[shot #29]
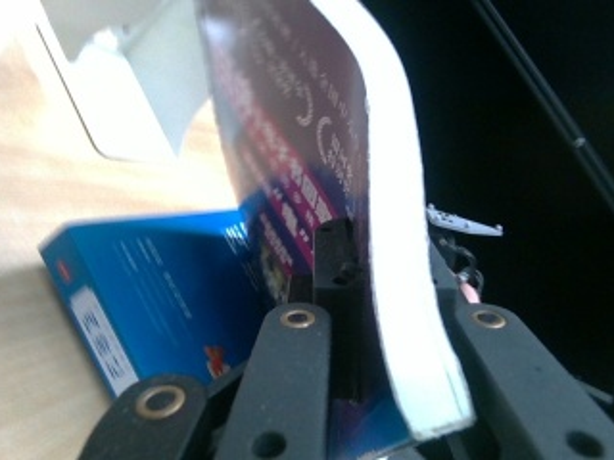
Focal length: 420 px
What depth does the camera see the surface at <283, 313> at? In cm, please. Around 7.6 cm.
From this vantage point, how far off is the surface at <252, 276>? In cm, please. Around 32.7 cm.
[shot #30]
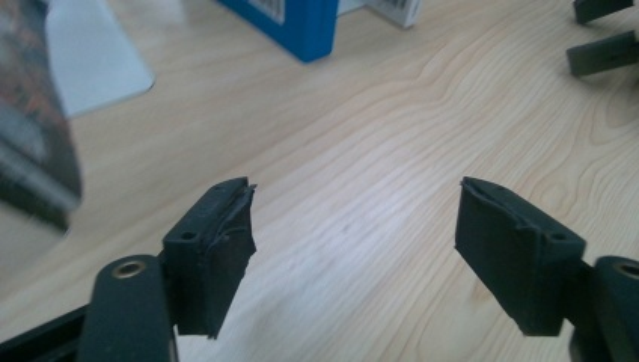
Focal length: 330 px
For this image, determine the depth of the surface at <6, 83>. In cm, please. Around 15.5 cm.
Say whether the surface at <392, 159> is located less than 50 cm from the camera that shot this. Yes.
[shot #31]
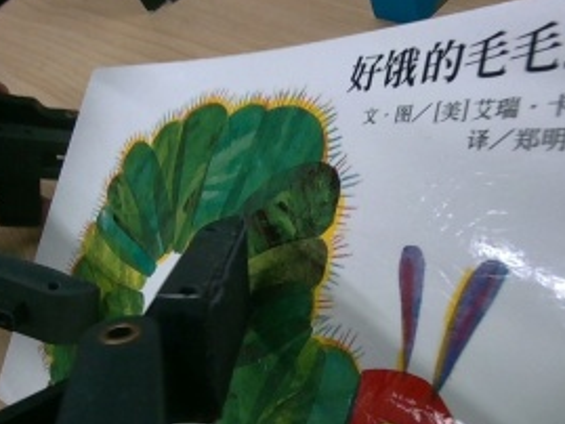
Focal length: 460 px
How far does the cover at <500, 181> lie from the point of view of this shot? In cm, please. Around 7.0 cm.
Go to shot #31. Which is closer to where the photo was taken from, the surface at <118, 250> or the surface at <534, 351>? The surface at <534, 351>.
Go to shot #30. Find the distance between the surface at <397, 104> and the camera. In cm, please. Around 22.4 cm.
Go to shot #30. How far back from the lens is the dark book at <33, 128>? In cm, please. Around 15.5 cm.
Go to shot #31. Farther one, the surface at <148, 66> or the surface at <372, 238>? The surface at <148, 66>.
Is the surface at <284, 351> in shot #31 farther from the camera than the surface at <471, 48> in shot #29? No.
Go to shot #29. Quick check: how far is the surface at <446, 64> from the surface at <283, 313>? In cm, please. Around 131.3 cm.
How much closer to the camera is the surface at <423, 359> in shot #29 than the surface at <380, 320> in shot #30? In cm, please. 8.1 cm.
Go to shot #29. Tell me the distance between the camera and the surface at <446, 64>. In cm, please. Around 121.3 cm.
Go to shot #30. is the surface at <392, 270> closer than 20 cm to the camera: Yes.
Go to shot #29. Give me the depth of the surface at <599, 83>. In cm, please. Around 102.1 cm.
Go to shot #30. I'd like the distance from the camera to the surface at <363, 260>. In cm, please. Around 16.0 cm.
